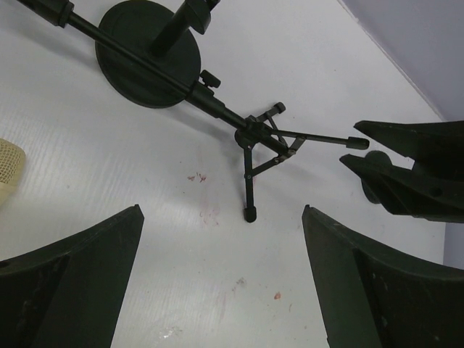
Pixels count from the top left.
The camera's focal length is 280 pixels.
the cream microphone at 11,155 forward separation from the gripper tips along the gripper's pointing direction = 7.2 centimetres
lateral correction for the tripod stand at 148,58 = 8.2 centimetres to the left
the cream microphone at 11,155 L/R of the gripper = left
